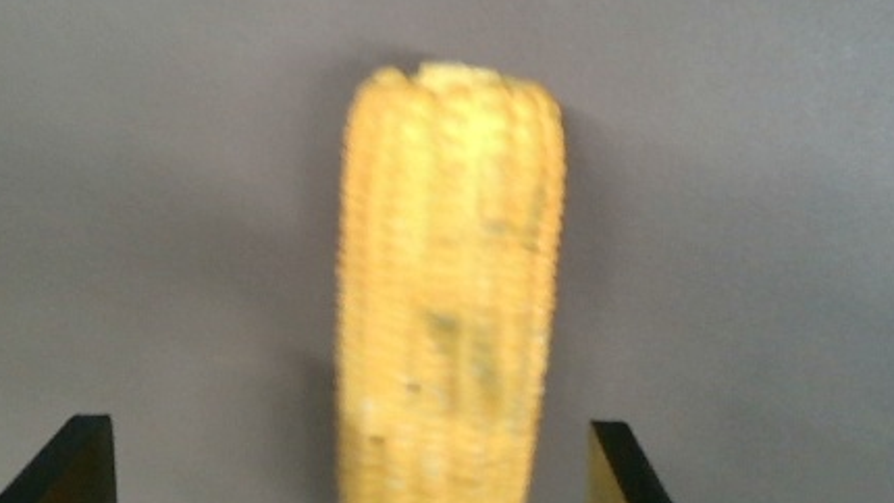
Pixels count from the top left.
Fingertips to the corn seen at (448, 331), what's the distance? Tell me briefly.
The gap between the jaw tips and the corn seen at (448, 331) is about 29 mm.
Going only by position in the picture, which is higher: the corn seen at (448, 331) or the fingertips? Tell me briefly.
In the picture, the corn seen at (448, 331) appears higher than the fingertips.
